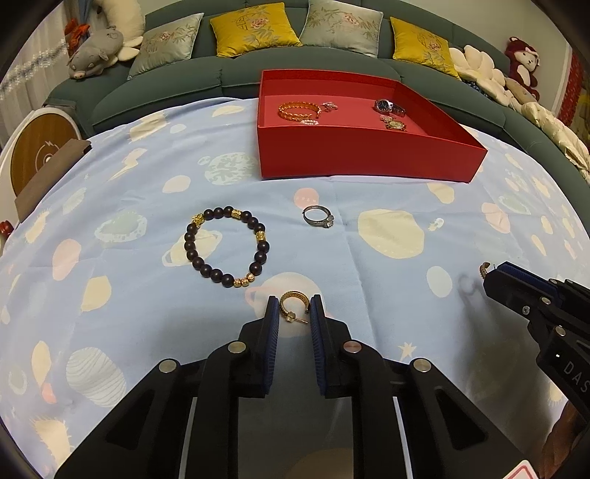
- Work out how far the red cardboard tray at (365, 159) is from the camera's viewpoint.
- 178 millimetres.
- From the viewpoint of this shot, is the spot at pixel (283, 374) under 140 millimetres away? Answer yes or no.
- Yes.
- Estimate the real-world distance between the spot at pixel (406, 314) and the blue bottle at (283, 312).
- No blue bottle in view.
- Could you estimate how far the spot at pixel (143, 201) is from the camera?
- 175 millimetres.
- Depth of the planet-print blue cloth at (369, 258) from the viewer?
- 146 millimetres.
